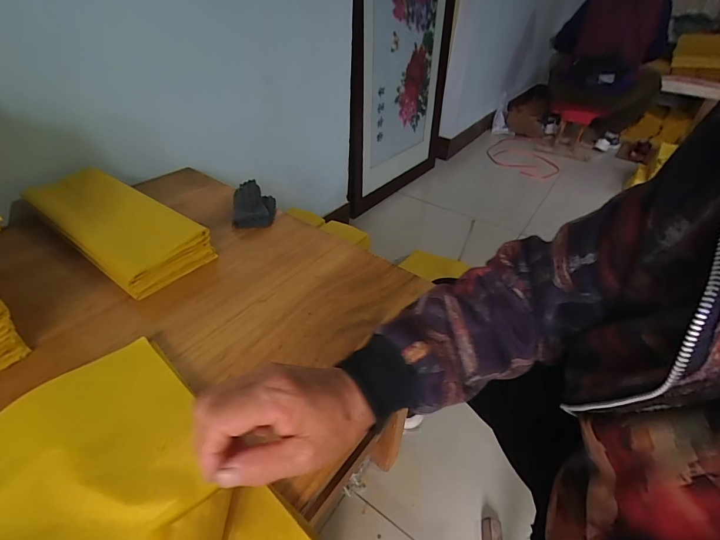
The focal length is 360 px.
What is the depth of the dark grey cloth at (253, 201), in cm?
64.9
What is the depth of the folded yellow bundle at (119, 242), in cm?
55.5
